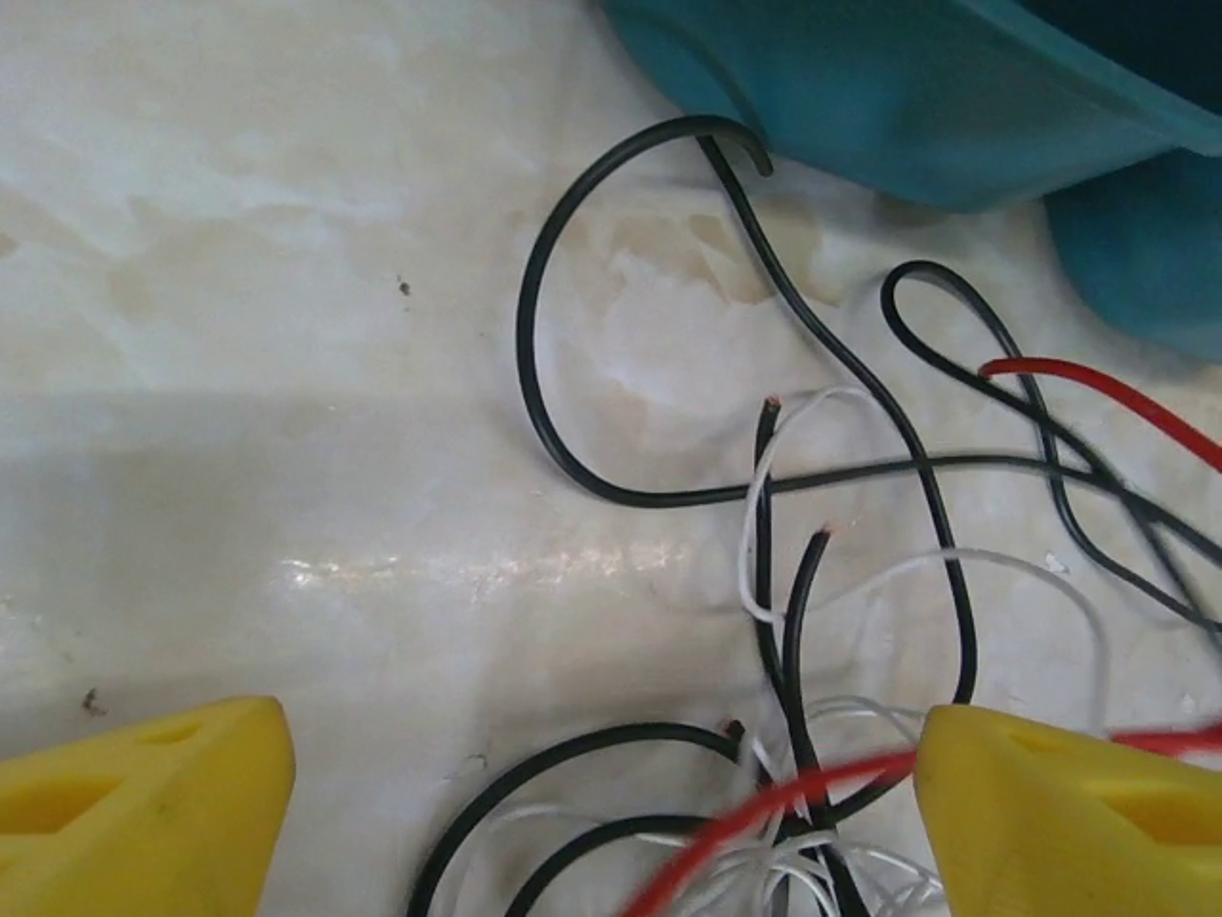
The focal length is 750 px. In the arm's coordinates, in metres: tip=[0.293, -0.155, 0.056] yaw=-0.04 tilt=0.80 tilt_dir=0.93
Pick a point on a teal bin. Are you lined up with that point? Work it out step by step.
Teal bin: pixel (944, 104)
Where the gripper would land if lowered vertically: (478, 699)
Gap right in the image ~ 0.066 m
Gap up in the image ~ 0.108 m
Image right, in the arm's axes = (cos(yaw), sin(yaw)) = (cos(-0.04), sin(-0.04)) = (0.999, -0.040)
Image up, in the arm's axes = (-sin(yaw), cos(yaw)) = (0.040, 0.999)
Move = gap right * image right + gap up * image up = 0.066 * (0.999, -0.040) + 0.108 * (0.040, 0.999) = (0.070, 0.105) m
Goal = tip + move = (0.293, -0.155) + (0.070, 0.105) = (0.363, -0.050) m
Length of the move = sqrt(0.070**2 + 0.105**2) = 0.126 m
Lined up (within 0.02 m)? 0.126 >= 0.02, so no
